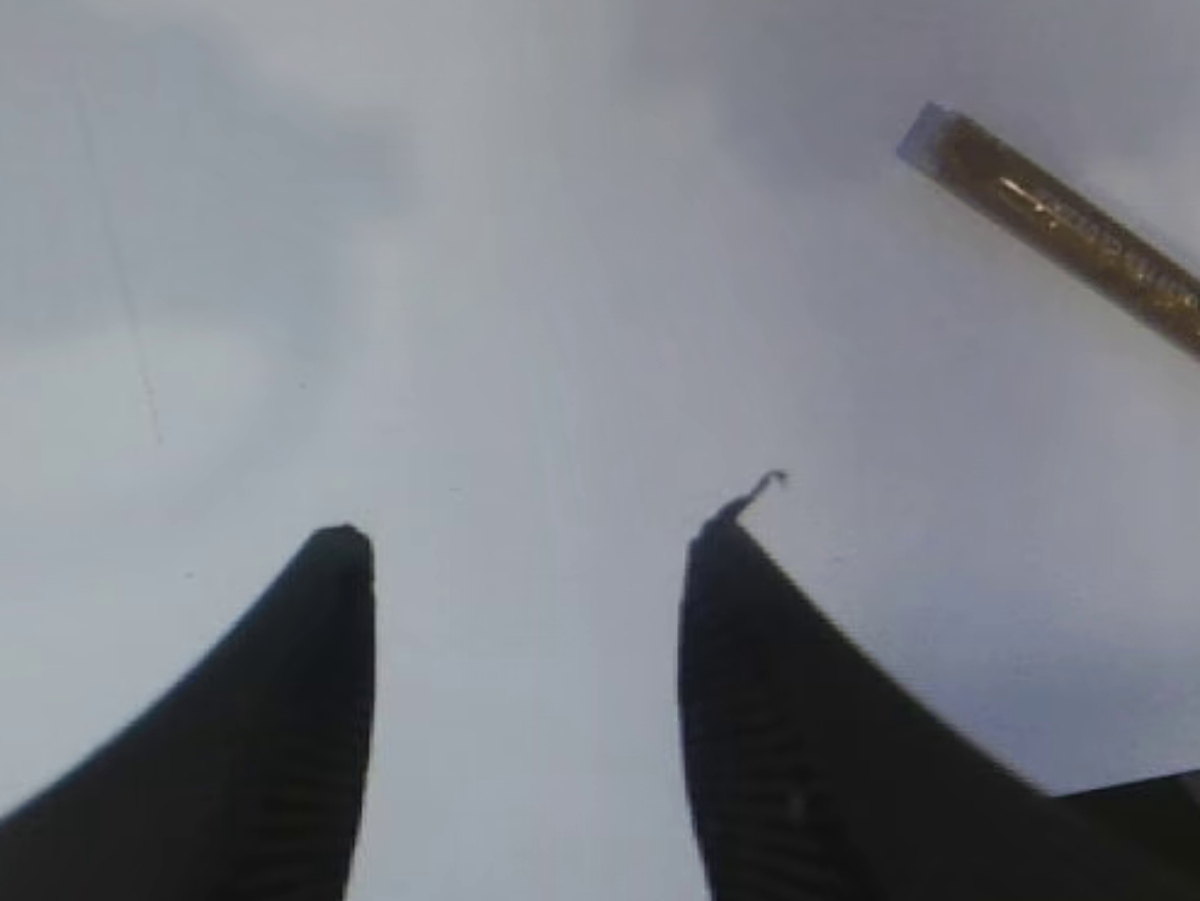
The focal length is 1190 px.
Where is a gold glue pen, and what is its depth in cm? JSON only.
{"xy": [948, 144], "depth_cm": 26.5}
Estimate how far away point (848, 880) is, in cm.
6.8
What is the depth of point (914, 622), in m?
0.282
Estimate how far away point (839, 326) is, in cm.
27.4
